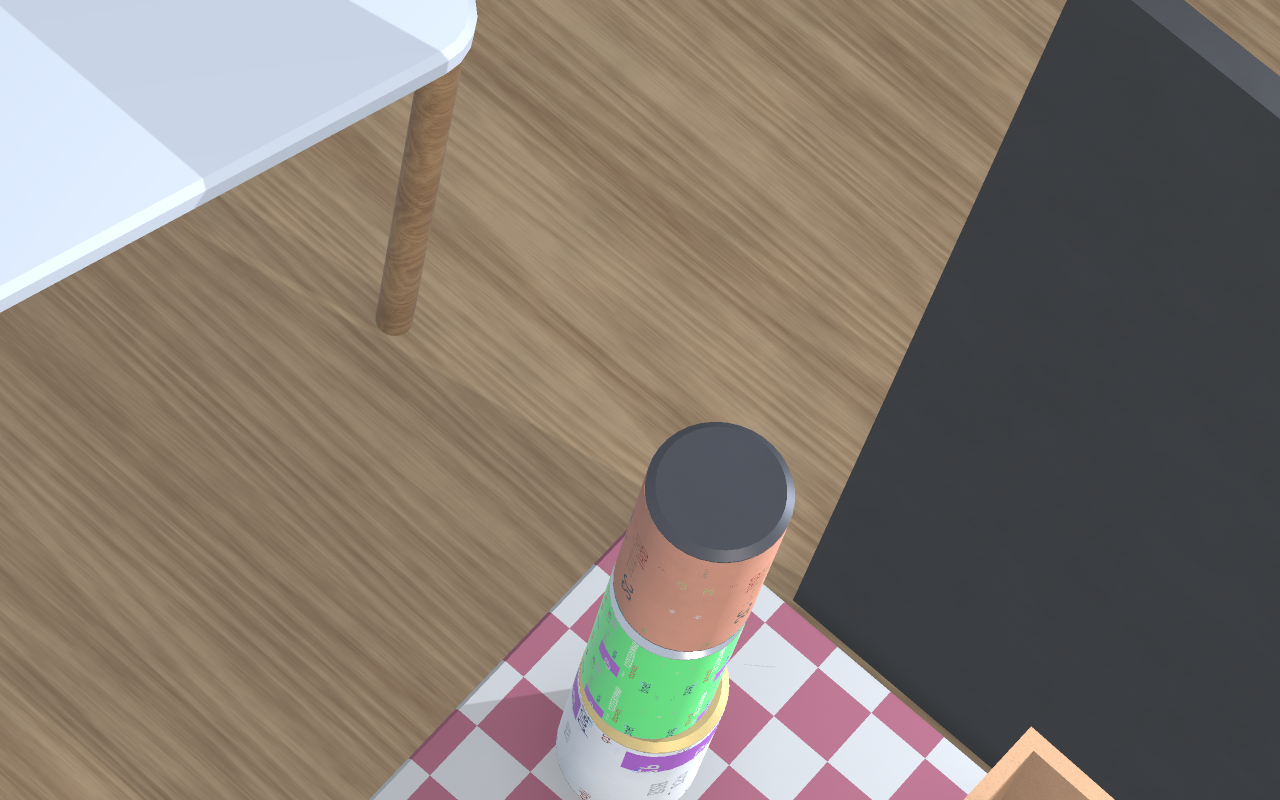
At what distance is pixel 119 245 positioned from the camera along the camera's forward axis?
2654 mm

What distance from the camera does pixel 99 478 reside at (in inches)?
120.59

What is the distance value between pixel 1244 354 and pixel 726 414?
799mm

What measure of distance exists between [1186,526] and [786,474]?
79.5cm

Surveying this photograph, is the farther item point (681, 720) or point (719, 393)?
point (719, 393)

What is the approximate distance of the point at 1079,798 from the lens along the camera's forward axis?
206.2 centimetres

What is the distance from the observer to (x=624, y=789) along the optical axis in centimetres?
210.4

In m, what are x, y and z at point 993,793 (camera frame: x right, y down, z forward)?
(0.171, 0.190, 2.050)

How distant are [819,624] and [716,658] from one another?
3.739 feet

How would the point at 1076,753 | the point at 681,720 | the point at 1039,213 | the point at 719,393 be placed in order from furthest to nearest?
1. the point at 719,393
2. the point at 1076,753
3. the point at 1039,213
4. the point at 681,720

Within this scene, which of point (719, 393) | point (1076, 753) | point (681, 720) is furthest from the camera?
point (719, 393)

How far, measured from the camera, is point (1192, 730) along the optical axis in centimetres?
279.0

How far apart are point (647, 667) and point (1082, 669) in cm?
93.1

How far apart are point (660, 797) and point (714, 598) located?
275mm

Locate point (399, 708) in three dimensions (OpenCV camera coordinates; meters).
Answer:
(-0.172, 0.220, 3.023)

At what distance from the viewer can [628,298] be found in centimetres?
317.4

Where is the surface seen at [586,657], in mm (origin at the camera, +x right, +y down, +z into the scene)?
(-26, 124, 2033)

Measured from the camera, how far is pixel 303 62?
270.0 cm

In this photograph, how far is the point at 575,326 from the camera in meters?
3.16

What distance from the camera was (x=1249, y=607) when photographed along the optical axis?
261.2 centimetres

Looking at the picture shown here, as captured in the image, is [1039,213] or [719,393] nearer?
[1039,213]

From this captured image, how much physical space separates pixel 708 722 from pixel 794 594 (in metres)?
1.04

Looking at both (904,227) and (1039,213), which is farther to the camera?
(904,227)
